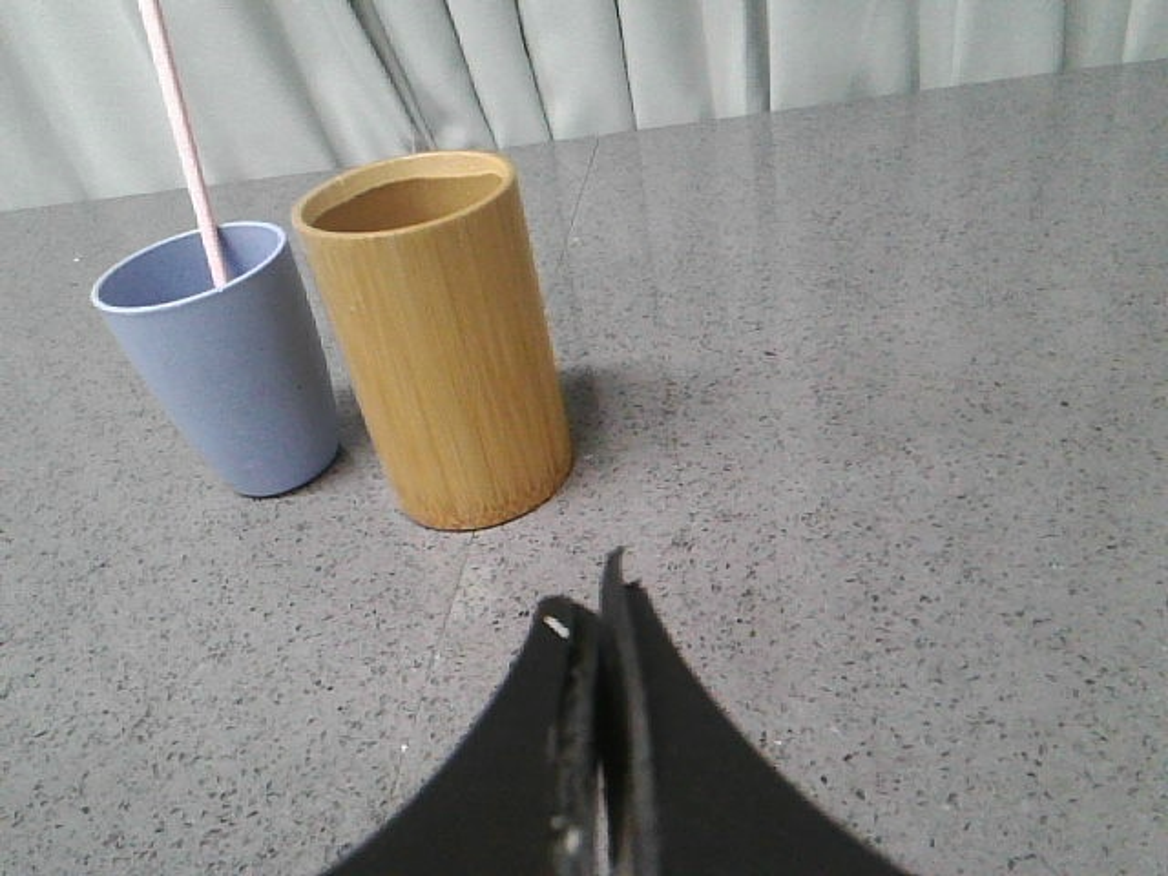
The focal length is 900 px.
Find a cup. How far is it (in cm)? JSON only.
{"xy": [229, 356], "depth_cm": 35.4}
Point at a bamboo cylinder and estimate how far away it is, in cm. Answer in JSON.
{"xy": [415, 238], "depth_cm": 29.5}
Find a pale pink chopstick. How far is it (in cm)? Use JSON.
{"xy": [208, 227], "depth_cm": 39.2}
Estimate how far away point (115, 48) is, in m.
0.761
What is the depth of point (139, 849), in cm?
27.4
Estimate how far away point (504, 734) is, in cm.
8.1
